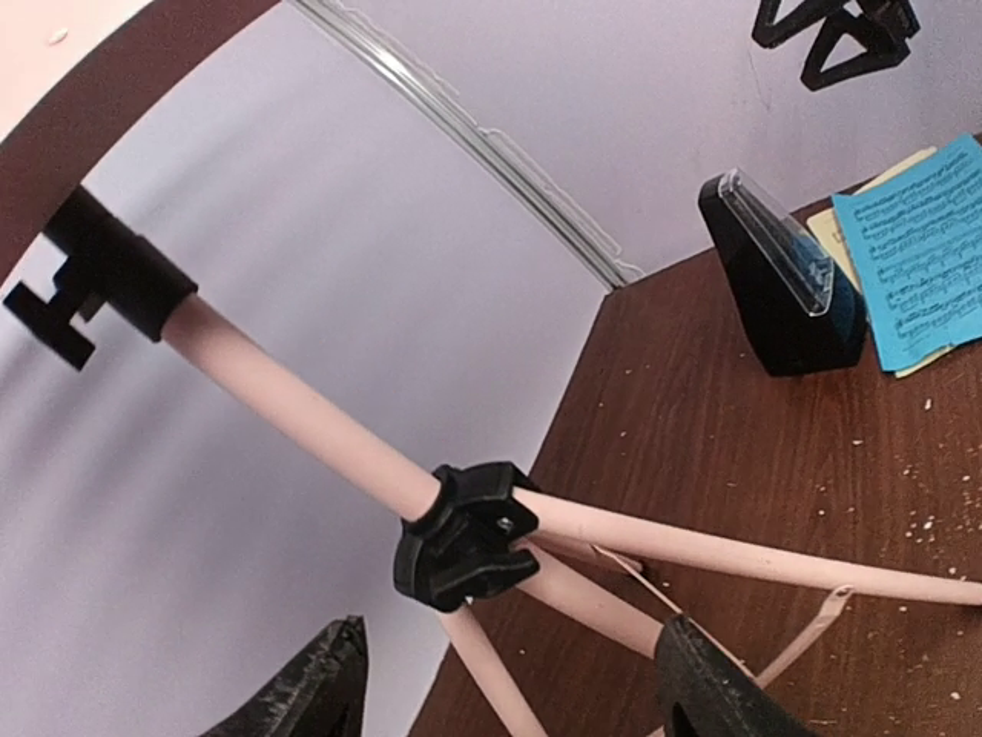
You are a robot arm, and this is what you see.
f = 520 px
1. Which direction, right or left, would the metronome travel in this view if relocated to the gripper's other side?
left
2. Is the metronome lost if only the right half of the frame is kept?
no
